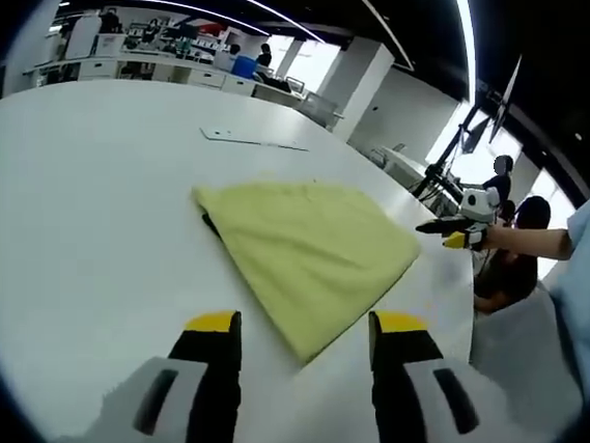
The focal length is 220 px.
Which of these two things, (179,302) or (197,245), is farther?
(197,245)

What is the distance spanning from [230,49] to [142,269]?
15.763 ft

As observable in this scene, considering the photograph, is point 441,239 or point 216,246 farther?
point 441,239

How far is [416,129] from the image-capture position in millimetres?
4028

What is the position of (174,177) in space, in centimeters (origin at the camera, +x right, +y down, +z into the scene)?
(-15.3, -5.5, 24.4)

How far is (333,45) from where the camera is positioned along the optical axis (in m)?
4.345

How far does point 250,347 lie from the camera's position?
0.137 m

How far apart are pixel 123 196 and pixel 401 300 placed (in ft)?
1.169

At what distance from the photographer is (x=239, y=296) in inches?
6.61

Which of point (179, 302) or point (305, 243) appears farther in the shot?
point (305, 243)

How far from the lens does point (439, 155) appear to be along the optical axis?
3849 mm

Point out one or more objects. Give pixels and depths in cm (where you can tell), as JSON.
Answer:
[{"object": "yellow garment", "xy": [308, 249], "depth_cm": 24.7}, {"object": "white table", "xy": [75, 226]}, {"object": "thin white strip", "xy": [253, 139], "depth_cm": 46.2}, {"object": "thin dark strip", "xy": [208, 224], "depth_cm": 21.3}, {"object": "seated person", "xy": [515, 257]}]

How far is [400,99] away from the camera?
4079 mm

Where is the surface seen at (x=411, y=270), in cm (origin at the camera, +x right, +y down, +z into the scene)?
(19.3, 8.1, 32.2)

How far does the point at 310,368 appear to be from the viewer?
140 millimetres

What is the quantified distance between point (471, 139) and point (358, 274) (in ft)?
6.001

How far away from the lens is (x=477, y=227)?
1.090 ft

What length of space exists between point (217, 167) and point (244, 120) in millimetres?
323
